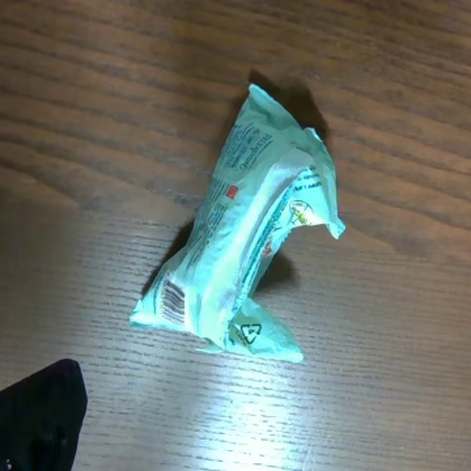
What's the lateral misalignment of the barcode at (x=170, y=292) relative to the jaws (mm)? left: 48
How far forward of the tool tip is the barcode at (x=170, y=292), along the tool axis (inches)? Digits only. 3.2
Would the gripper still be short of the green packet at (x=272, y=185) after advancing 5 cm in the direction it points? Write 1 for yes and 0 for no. 1
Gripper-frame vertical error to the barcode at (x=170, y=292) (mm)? down: 30
